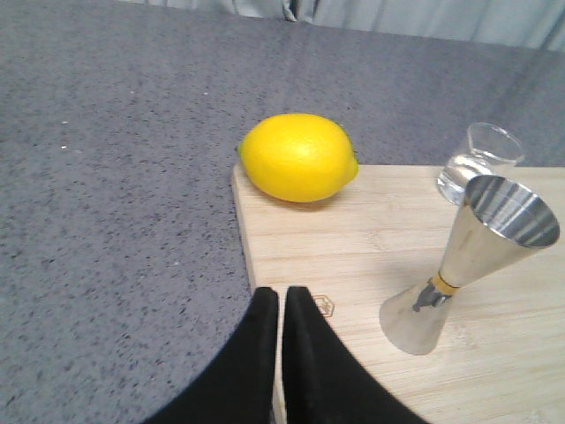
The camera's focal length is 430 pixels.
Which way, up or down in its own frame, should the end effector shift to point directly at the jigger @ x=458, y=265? Shift down.
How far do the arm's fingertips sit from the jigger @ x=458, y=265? 14.1 centimetres from the fingertips.
